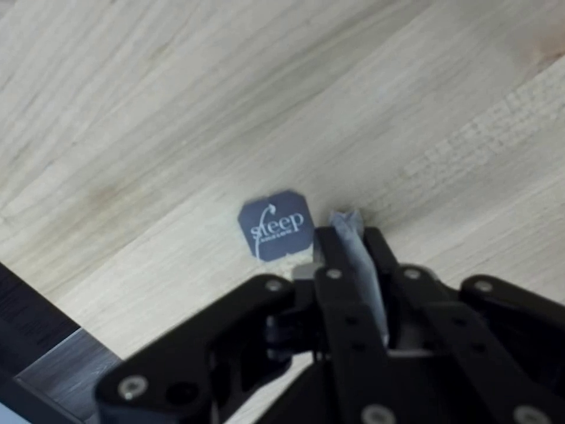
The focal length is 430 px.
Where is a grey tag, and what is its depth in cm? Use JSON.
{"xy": [275, 219], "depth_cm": 17.0}
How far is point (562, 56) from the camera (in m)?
0.148
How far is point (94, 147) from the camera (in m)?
0.160
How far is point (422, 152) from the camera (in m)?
0.162
